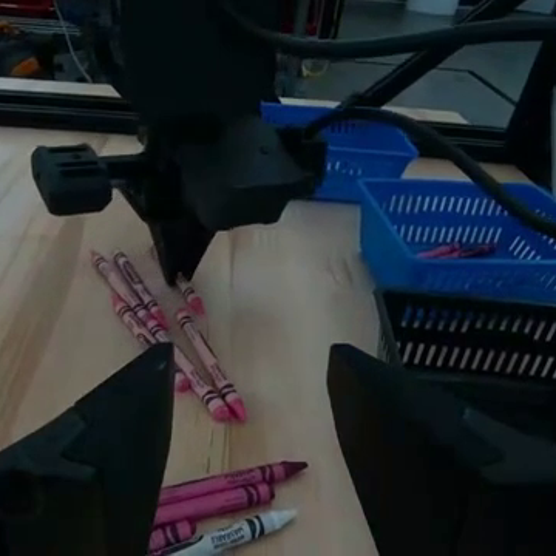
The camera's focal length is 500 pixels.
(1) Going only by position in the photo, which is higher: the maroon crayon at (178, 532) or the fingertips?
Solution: the fingertips
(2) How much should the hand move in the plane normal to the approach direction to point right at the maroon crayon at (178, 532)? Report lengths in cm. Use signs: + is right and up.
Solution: -2.4, -11.6
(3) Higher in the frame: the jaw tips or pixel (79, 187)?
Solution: pixel (79, 187)
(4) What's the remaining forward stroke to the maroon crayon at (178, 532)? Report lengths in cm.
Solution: 6.6
